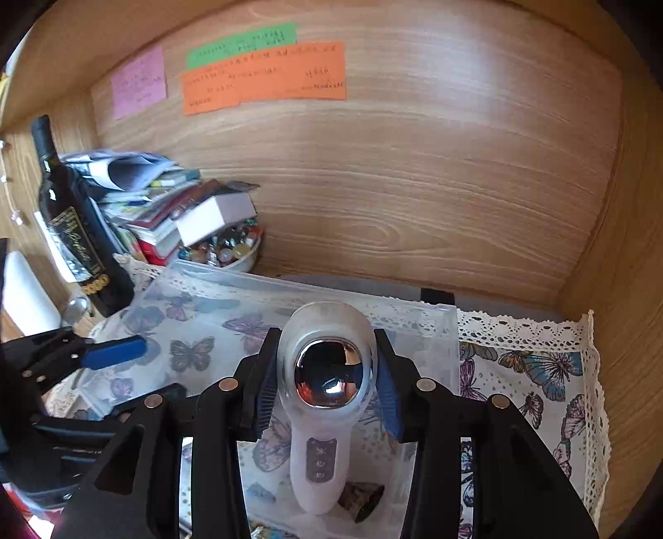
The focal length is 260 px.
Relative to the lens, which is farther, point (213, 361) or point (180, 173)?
point (180, 173)

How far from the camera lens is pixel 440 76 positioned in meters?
0.16

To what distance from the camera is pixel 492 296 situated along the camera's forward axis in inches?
11.47

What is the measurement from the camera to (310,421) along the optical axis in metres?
0.10

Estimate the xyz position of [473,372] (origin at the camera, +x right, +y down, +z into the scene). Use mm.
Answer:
(140, 92, 200)

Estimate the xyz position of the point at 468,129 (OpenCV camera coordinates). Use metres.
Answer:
(0.135, -0.138, 0.185)

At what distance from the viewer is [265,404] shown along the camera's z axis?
7.9 cm

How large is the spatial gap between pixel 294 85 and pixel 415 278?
266 millimetres

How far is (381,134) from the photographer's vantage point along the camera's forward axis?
218mm

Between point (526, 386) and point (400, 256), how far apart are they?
8.32 inches

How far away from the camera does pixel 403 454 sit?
0.16 metres

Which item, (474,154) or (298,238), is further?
(298,238)

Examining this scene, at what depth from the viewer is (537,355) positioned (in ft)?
0.63

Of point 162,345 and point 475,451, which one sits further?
point 162,345

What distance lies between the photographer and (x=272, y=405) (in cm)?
8.7

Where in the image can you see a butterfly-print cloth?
[539,373]

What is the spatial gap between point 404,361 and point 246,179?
0.28 metres

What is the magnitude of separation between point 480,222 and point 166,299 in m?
0.38
